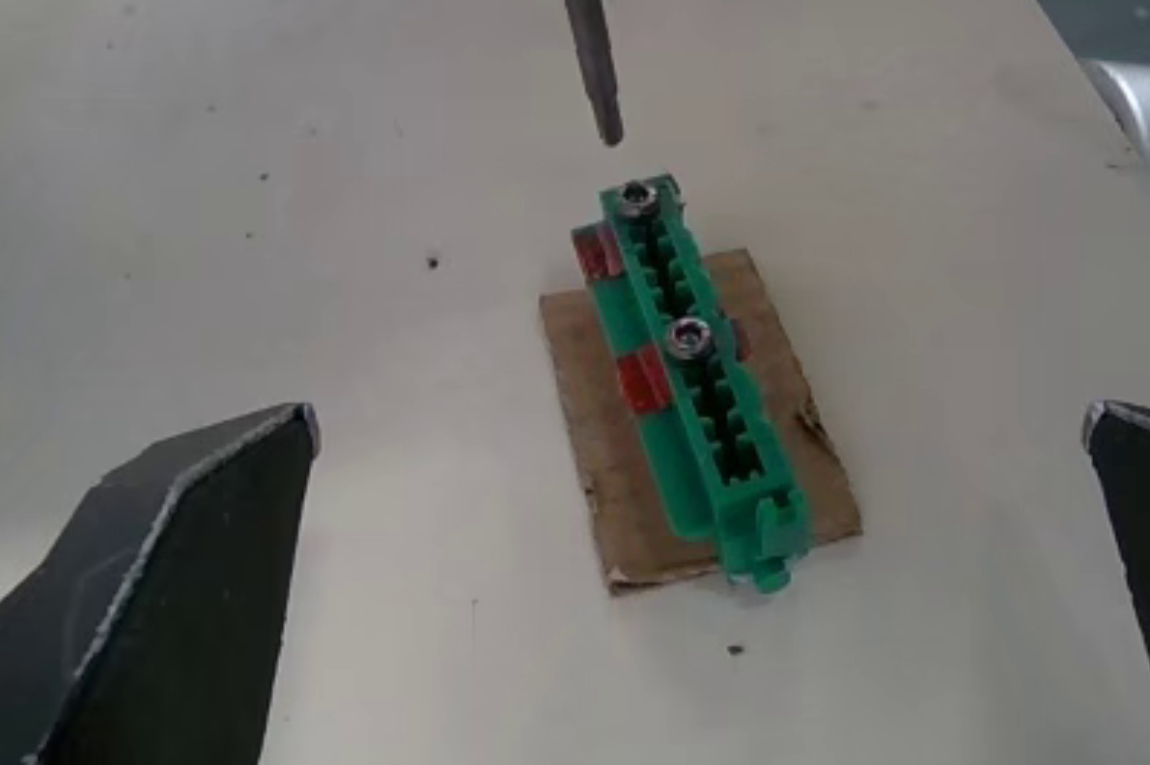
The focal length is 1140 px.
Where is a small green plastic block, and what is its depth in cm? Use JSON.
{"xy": [728, 491], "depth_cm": 11.2}
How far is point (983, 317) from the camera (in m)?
0.139
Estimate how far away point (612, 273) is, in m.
0.134
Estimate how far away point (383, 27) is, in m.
0.176
